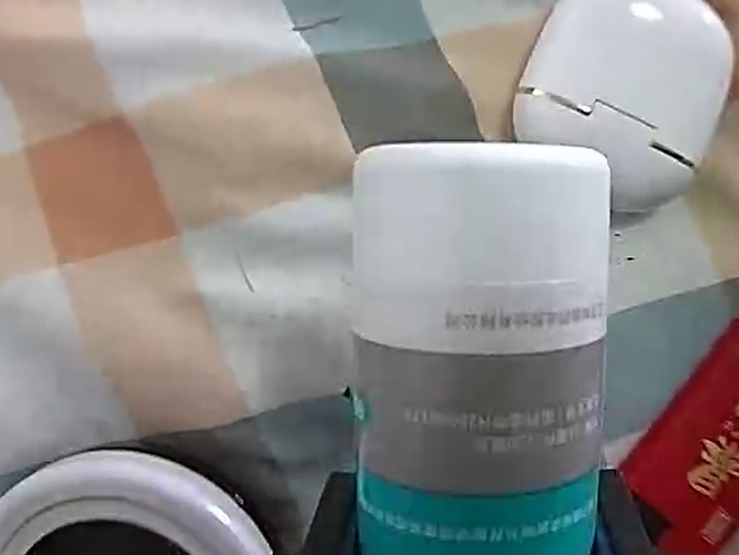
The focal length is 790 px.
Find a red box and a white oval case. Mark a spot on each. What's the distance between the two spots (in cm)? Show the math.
Red box: pixel (728, 436), depth ~ 19.2 cm
White oval case: pixel (625, 83), depth ~ 18.4 cm
Gap across the image ~ 9.2 cm
Depth gap = 19.2 - 18.4 = 0.8 cm
Total distance = sqrt(gap across the image**2 + depth gap**2) = sqrt(9.2**2 + 0.8**2) = 9.2 cm
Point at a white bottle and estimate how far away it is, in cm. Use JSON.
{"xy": [480, 391], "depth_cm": 8.5}
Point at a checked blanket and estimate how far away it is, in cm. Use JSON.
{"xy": [158, 83], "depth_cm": 17.4}
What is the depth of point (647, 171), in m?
0.188
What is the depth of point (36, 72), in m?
0.168
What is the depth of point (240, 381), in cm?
18.0
